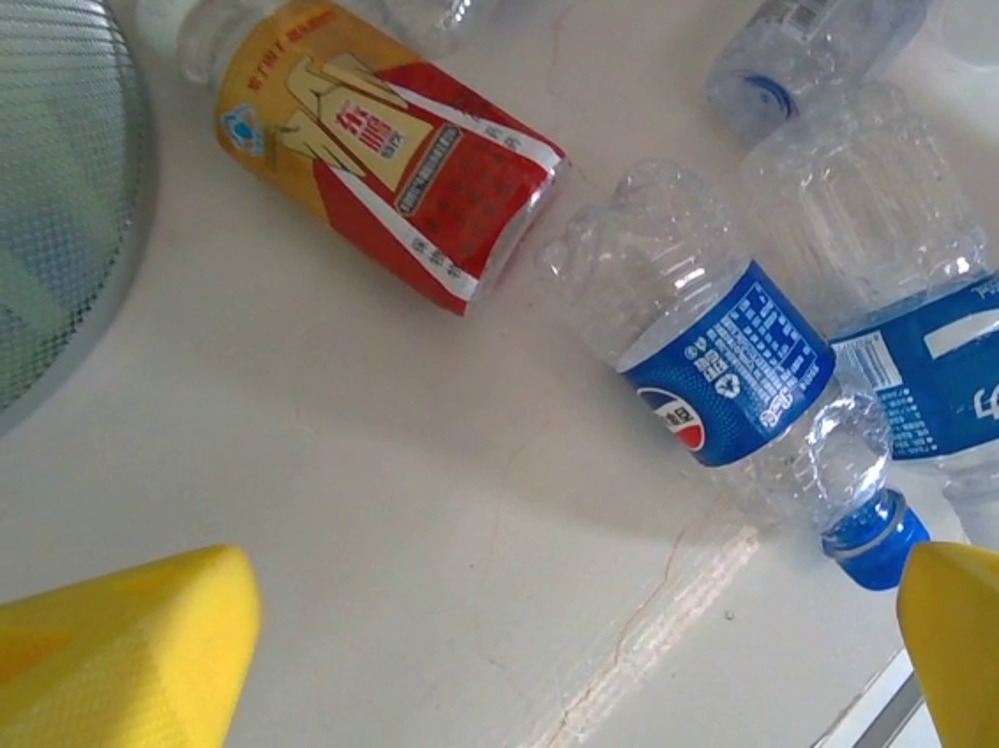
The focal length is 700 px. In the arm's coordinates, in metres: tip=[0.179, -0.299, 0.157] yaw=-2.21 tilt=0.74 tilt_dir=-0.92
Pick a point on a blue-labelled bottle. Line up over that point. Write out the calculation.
Blue-labelled bottle: pixel (733, 351)
Spot straight below the gripper: (472, 536)
Gap right in the picture ≈ 0.067 m
Gap up in the picture ≈ 0.052 m
Picture right, in the arm's axes = (cos(yaw), sin(yaw)) = (cos(-2.21), sin(-2.21)) = (-0.597, -0.803)
Picture up, in the arm's axes = (-sin(yaw), cos(yaw)) = (0.803, -0.597)
Move = gap right · picture right + gap up · picture up = 0.067 · (-0.597, -0.803) + 0.052 · (0.803, -0.597) = (0.002, -0.085) m
Target = tip + move = (0.179, -0.299) + (0.002, -0.085) = (0.181, -0.384) m
Length of the move = √(0.002² + (-0.085)²) = 0.085 m
Lined up before the move (within 0.02 m)? 0.085 ≥ 0.02, so no
